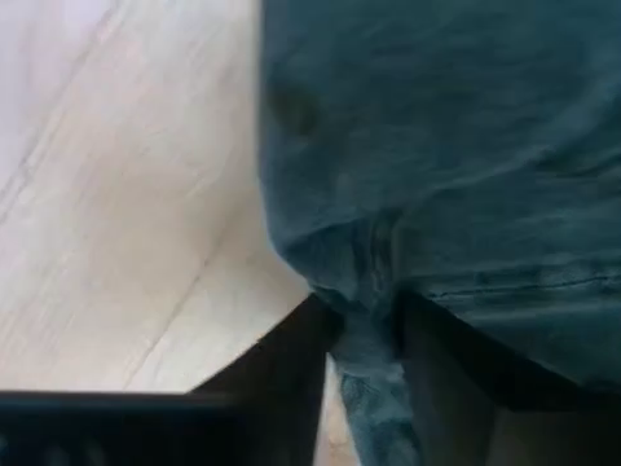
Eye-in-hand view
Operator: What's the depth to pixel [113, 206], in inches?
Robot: 3.5 in.
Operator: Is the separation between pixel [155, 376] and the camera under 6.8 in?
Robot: Yes.
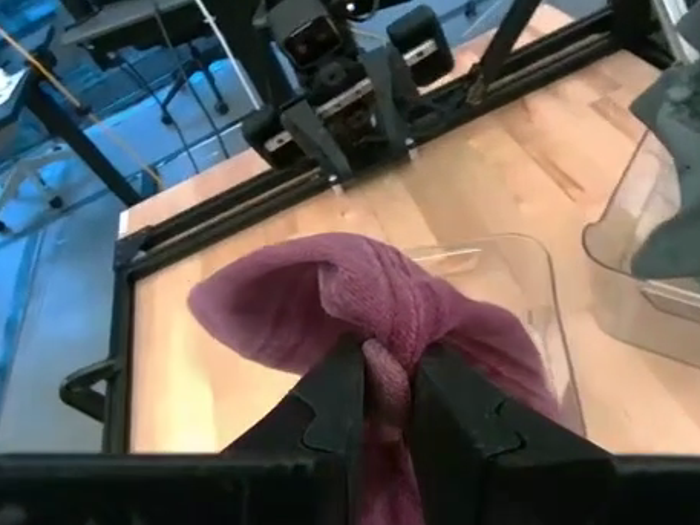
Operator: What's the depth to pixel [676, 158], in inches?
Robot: 12.0 in.
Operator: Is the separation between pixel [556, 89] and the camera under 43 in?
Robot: Yes.
